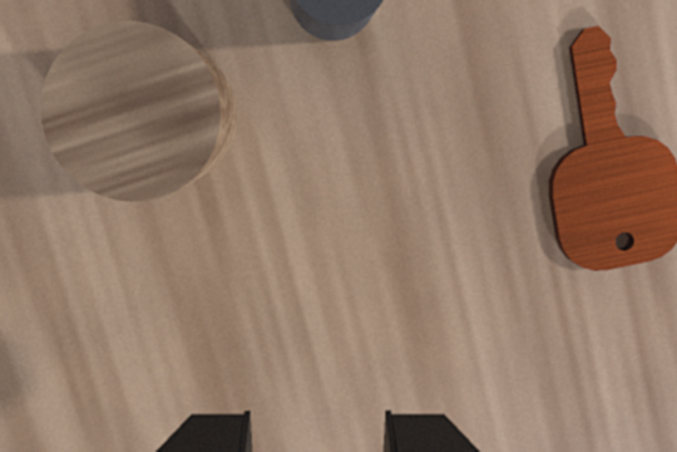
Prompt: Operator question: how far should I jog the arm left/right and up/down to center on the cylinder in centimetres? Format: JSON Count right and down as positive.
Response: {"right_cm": -2.9, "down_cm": -3.2}

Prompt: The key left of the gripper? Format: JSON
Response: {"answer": false}

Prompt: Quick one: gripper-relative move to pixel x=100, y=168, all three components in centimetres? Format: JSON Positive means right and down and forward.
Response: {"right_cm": -3.5, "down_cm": -2.3, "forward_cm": 3.7}

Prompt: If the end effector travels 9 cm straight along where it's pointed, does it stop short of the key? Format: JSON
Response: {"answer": false}

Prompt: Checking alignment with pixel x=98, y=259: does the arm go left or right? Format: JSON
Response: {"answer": "left"}

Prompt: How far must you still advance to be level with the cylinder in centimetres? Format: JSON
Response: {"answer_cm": 4.0}

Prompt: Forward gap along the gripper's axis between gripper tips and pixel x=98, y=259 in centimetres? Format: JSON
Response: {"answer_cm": 6.0}

